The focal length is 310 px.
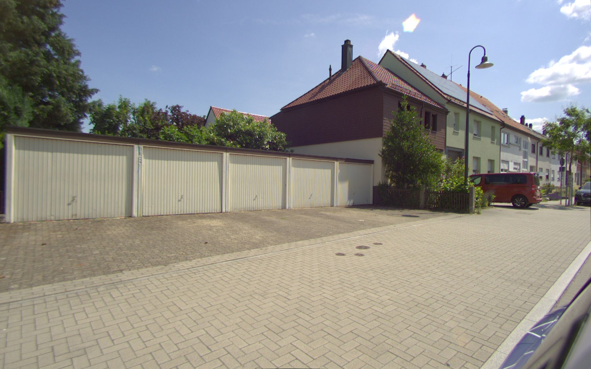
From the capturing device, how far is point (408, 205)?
15385 mm

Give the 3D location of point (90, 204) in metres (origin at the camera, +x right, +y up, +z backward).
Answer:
(-5.75, -0.66, -8.75)

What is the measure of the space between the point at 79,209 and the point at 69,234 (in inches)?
90.0

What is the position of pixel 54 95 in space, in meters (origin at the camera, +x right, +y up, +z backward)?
(-9.36, 3.26, -12.07)

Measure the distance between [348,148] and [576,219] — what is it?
1062 cm

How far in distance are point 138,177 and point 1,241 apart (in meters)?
3.86

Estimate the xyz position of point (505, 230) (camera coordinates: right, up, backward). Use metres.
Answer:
(6.12, -1.37, -8.72)

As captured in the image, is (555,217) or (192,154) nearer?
(192,154)

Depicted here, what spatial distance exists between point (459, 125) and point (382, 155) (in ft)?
35.4

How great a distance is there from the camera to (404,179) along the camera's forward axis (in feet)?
51.4

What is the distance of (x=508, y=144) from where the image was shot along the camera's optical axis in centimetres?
2985

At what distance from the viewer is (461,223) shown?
383 inches

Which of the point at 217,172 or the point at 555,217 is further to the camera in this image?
the point at 555,217

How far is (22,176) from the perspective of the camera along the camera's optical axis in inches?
308

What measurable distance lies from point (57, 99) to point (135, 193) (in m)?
6.37

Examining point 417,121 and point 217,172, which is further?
point 417,121

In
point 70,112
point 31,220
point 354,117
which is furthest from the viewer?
point 354,117

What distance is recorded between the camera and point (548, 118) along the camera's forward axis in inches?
830

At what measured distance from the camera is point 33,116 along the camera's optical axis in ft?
37.0

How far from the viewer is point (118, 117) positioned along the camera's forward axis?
31.7m

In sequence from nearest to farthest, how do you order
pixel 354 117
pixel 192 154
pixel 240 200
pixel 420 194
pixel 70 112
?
1. pixel 192 154
2. pixel 240 200
3. pixel 70 112
4. pixel 420 194
5. pixel 354 117

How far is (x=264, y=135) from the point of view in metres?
18.4

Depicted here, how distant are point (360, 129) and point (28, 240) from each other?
1533cm
